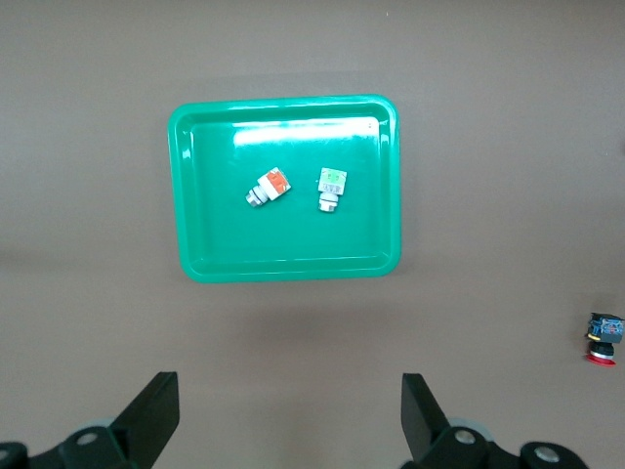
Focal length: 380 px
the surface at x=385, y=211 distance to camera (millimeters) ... 567
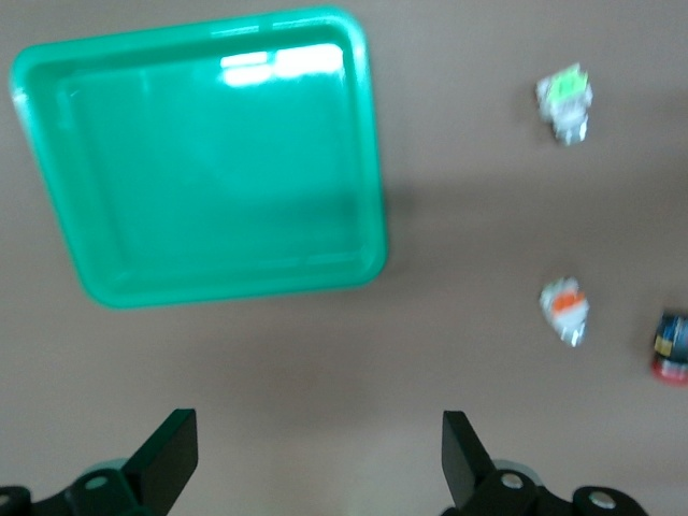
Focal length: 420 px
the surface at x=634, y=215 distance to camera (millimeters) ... 438
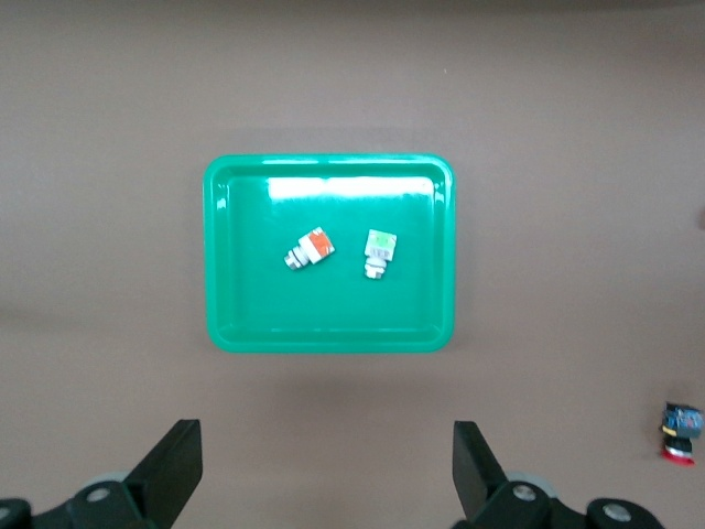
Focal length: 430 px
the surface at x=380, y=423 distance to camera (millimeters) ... 606
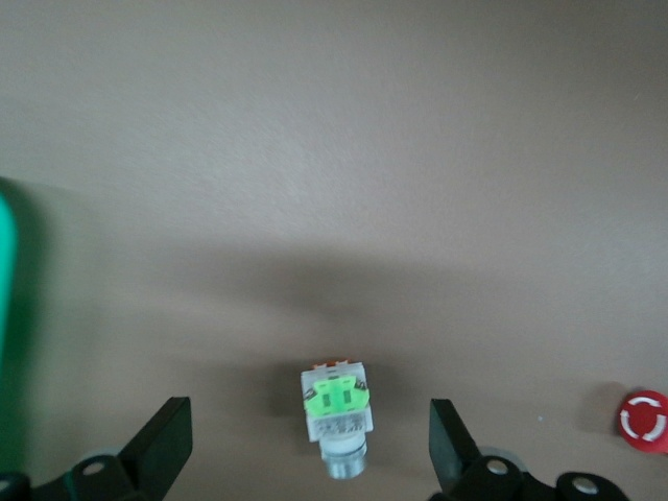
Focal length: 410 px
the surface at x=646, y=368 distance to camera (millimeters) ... 271
